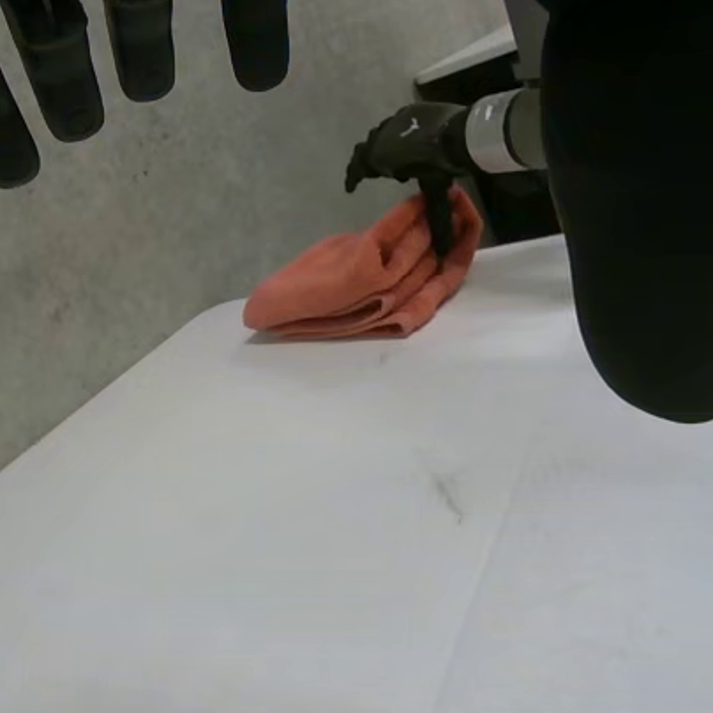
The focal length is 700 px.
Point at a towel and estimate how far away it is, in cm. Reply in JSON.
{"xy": [378, 281], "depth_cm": 61.8}
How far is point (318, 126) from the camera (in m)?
1.329
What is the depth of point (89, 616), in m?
0.420
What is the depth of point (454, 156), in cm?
59.4
